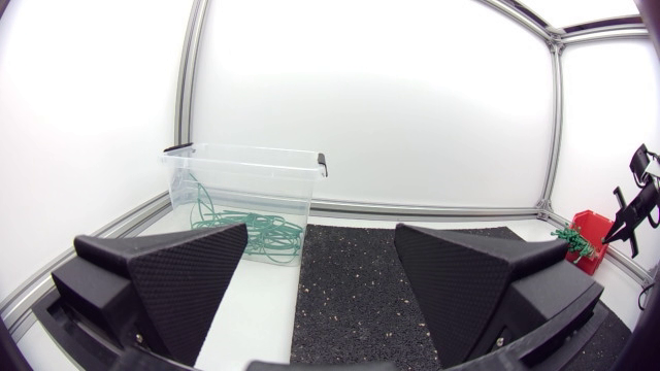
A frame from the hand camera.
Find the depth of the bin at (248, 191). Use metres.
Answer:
approx. 0.334 m
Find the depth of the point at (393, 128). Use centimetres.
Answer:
approx. 60.8 cm
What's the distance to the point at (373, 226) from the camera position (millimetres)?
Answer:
approx. 575 mm
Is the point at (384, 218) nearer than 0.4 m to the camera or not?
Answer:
nope
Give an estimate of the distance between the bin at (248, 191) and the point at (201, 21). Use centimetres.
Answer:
approx. 54.7 cm
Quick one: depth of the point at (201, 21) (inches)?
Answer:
approx. 20.3 in
